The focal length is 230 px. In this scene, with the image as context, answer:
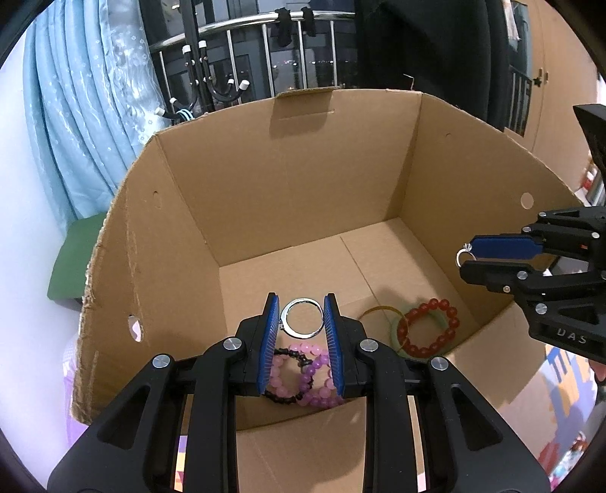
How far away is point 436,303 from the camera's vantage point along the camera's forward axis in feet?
0.77

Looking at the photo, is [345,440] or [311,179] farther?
[311,179]

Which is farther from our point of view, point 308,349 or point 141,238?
point 308,349

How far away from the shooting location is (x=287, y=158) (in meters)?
0.24

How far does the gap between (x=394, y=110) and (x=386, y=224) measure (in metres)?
0.18

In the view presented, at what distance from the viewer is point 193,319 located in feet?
0.58

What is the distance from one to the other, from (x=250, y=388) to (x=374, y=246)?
29.6cm

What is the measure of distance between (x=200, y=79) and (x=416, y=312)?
56.5cm

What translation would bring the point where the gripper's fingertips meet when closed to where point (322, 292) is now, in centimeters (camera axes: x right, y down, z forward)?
(2.9, 2.2, 15.9)

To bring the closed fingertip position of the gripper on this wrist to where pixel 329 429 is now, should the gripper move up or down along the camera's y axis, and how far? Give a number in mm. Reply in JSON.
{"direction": "down", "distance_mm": 67}

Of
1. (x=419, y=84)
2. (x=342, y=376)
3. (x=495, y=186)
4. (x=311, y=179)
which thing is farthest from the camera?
(x=419, y=84)

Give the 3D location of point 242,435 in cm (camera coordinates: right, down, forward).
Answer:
(-3.2, 10.6, 9.8)

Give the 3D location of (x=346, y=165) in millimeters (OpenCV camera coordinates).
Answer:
(57, -98, 266)

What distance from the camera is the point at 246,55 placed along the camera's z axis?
24.57 inches

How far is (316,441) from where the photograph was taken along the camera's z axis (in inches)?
3.89

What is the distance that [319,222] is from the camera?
1.055ft

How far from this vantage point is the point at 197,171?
216mm

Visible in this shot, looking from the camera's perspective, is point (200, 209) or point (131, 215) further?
point (200, 209)

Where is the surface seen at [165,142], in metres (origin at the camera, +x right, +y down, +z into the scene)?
(-0.128, -0.101, 0.181)

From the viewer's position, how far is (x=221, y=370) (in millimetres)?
65

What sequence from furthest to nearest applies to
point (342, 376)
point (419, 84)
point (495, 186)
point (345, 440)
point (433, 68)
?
1. point (419, 84)
2. point (433, 68)
3. point (495, 186)
4. point (345, 440)
5. point (342, 376)

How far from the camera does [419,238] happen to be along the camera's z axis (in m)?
0.33

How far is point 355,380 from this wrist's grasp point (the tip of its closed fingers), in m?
0.07

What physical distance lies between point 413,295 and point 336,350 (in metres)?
0.23

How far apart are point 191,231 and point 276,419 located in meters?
0.22

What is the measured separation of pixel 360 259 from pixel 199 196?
223mm

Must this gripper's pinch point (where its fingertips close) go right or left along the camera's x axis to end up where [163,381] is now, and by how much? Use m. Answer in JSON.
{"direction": "left", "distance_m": 0.043}
